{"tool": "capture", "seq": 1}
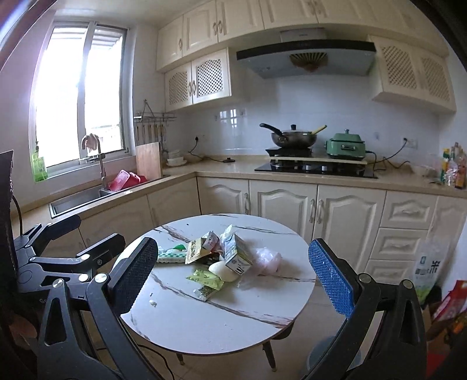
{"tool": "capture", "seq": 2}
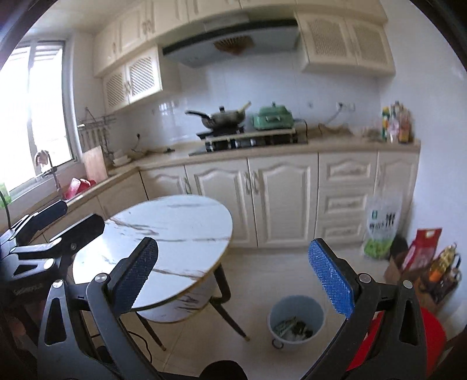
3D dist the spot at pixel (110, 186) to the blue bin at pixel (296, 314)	1261 millimeters
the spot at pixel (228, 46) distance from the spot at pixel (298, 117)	789 millimeters
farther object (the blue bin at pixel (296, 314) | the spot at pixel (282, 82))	the spot at pixel (282, 82)
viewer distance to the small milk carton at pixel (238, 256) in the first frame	347 millimeters
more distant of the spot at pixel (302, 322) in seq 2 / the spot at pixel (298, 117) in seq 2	the spot at pixel (298, 117) in seq 2
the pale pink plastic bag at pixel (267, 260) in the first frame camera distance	375 millimeters
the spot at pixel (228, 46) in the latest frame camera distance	963 millimeters
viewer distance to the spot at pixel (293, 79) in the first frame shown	1229 millimeters
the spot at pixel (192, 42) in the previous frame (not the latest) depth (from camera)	1098 millimeters
